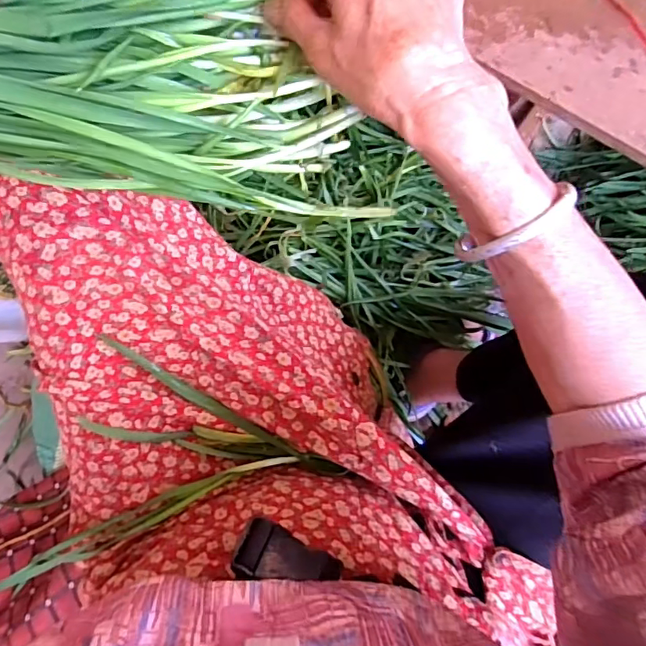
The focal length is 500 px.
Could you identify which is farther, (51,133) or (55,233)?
(55,233)

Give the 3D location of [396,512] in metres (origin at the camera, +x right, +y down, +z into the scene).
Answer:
(0.053, 0.145, 0.411)

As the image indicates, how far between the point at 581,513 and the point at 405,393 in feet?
1.286

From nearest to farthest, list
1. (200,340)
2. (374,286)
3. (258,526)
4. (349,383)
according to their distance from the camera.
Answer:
(258,526) < (200,340) < (349,383) < (374,286)

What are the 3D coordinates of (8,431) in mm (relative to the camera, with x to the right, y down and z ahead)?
(-494, 169, 729)

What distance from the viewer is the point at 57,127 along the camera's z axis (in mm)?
219

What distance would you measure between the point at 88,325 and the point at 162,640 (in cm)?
21.6

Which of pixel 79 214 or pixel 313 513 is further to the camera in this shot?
pixel 313 513

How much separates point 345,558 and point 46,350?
0.266 metres

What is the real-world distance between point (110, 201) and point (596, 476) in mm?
347

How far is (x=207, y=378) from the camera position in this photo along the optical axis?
1.297 ft

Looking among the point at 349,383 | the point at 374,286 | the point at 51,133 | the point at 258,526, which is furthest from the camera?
the point at 374,286

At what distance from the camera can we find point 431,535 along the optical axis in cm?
40.7

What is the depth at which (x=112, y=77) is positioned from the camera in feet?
0.752

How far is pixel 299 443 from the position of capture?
0.412m

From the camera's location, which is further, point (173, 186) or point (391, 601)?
point (391, 601)

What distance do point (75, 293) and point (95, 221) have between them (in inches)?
2.20

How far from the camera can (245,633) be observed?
25.3 centimetres

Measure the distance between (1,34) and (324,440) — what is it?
0.341m

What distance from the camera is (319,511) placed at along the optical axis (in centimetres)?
38.4

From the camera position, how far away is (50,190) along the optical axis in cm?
33.1

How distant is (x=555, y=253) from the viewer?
9.76 inches

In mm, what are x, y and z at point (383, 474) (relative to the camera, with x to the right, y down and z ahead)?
(43, 117, 409)
